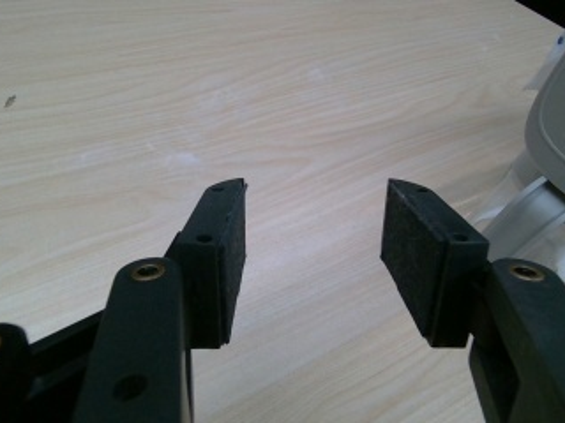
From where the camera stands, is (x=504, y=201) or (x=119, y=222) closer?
(x=504, y=201)

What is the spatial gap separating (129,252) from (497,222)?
0.675 feet

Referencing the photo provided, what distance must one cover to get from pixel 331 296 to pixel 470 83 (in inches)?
12.37

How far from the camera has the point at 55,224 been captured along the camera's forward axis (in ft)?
0.78

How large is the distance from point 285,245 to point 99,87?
0.21m

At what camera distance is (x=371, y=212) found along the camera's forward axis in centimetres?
27.5

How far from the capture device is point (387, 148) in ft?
1.06

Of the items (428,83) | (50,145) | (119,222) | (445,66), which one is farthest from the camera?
(445,66)

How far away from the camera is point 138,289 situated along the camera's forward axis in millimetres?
69

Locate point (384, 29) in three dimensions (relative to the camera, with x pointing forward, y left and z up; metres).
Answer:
(0.464, -0.124, 0.224)

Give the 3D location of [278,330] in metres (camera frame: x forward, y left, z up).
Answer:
(0.212, 0.002, -0.066)

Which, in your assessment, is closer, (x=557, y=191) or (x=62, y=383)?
(x=62, y=383)

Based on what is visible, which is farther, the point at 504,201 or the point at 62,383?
the point at 504,201

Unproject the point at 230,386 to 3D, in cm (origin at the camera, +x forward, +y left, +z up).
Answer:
(19.2, 2.6, -8.8)

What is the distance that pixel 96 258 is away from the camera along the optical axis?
226 millimetres

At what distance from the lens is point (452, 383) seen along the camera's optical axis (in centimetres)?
20.6

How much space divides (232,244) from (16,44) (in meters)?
0.37

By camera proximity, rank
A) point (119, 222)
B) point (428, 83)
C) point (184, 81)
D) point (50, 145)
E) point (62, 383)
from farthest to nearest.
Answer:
point (428, 83) → point (184, 81) → point (50, 145) → point (119, 222) → point (62, 383)

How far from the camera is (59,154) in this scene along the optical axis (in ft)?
0.89

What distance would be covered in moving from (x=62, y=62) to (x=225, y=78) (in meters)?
0.14

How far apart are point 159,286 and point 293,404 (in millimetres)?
148

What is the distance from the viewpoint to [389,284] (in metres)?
0.24

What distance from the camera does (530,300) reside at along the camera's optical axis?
64 mm
